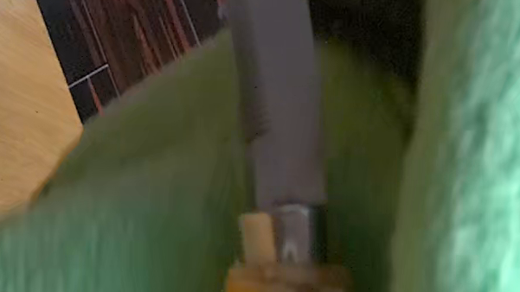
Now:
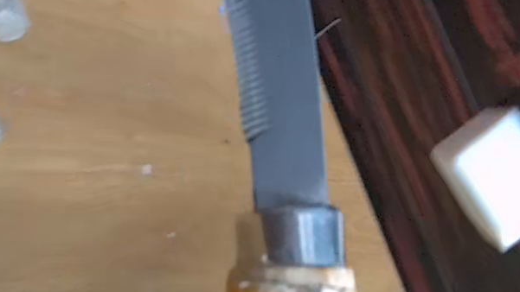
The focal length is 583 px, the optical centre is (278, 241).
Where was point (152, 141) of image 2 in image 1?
out of view
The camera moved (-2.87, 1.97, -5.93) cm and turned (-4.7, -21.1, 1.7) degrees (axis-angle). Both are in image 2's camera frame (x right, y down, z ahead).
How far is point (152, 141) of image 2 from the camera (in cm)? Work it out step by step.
Match in image 1: out of view, so can't triangulate
Depth by eye ≈ 40.9 cm
